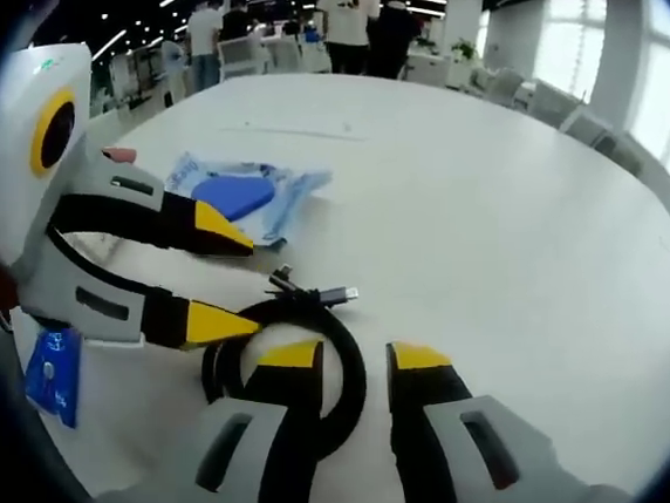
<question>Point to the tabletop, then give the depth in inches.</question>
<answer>x=534, y=228, 8.8 inches</answer>
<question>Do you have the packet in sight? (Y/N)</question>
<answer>Y</answer>
